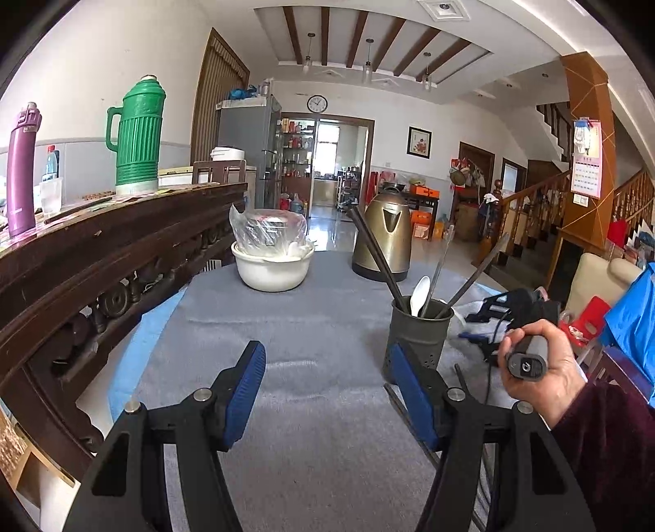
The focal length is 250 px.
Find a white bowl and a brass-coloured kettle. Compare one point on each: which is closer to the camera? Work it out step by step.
White bowl: pixel (265, 276), depth: about 48.5 cm
Brass-coloured kettle: pixel (387, 215), depth: about 57.2 cm
Comparison: 48.5 < 57.2
Closer to the camera: white bowl
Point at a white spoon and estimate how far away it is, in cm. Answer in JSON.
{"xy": [419, 294], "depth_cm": 31.3}
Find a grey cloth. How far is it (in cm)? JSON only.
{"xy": [326, 455], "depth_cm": 20.4}
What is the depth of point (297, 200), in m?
4.258
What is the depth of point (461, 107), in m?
3.637
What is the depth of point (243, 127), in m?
2.400
